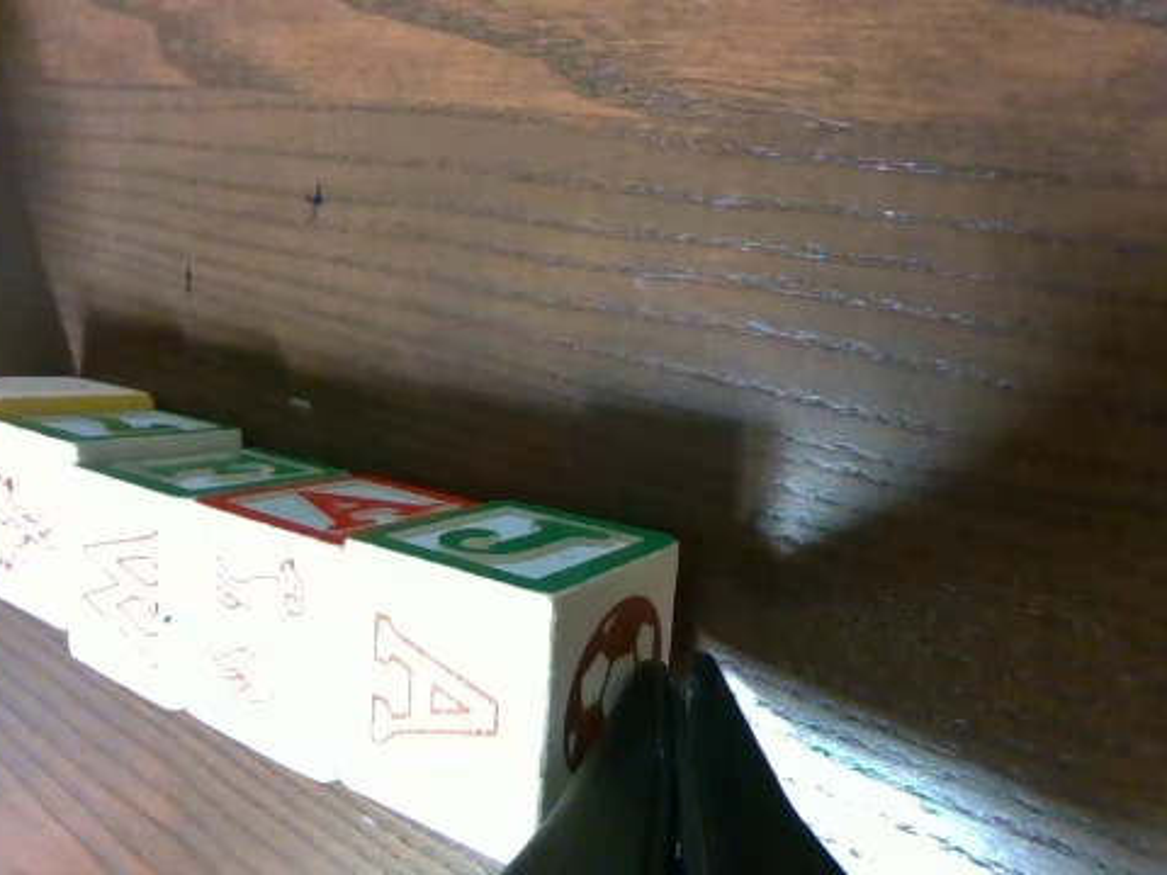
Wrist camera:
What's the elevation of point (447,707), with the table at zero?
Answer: Its height is 35 mm.
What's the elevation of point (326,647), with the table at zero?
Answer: Its height is 35 mm.
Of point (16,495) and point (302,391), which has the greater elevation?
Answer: It's point (16,495).
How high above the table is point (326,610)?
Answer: It's 35 mm up.
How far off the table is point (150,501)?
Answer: It's 34 mm up.
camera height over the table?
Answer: The camera is at 96 mm.
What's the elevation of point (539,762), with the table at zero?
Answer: It's 34 mm up.
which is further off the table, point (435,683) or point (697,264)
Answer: Point (435,683) is higher.
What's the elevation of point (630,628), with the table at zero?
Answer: Its height is 19 mm.
